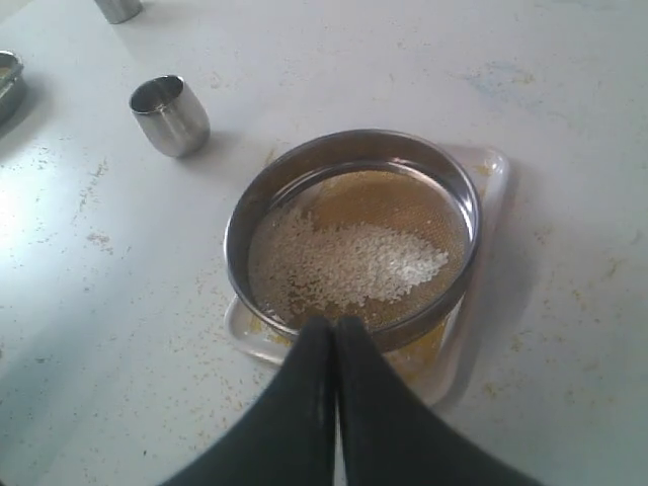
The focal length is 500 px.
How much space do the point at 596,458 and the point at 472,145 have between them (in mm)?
279

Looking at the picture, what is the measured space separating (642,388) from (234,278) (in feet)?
0.934

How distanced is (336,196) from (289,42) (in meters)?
0.304

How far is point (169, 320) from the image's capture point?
17.37 inches

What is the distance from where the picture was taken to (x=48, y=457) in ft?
1.281

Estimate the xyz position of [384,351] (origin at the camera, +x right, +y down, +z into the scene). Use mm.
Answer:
(44, 94, 362)

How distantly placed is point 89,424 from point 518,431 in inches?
12.61

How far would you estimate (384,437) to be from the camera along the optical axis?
0.224 feet

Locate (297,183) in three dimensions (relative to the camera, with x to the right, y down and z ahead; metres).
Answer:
(-0.024, -0.037, 0.470)

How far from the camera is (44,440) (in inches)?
15.73

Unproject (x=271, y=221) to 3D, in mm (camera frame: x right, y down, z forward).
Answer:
(-46, -1, 454)

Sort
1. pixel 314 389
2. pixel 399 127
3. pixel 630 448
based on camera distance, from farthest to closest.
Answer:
pixel 399 127, pixel 630 448, pixel 314 389

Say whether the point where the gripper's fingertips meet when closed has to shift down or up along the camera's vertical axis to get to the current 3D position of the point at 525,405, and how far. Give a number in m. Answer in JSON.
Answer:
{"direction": "down", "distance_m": 0.086}

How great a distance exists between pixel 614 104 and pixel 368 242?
0.268m

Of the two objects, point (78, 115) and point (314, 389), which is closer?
point (314, 389)

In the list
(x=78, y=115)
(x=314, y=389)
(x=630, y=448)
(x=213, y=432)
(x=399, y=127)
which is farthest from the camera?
(x=78, y=115)

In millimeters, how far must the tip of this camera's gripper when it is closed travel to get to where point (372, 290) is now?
279

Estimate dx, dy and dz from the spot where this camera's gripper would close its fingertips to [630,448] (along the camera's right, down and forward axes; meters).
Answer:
(0.183, 0.102, 0.181)

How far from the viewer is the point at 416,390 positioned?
351 mm

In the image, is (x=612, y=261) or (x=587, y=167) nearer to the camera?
(x=612, y=261)

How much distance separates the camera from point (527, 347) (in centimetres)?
35.2

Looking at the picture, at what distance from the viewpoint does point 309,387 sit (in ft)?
0.277

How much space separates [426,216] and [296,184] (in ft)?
0.411

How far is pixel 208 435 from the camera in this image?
370 millimetres

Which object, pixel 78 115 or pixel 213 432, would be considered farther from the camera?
pixel 78 115

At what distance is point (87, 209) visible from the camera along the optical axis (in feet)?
1.835

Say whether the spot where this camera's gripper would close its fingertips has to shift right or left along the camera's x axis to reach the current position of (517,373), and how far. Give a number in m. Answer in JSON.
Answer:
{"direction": "right", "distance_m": 0.132}
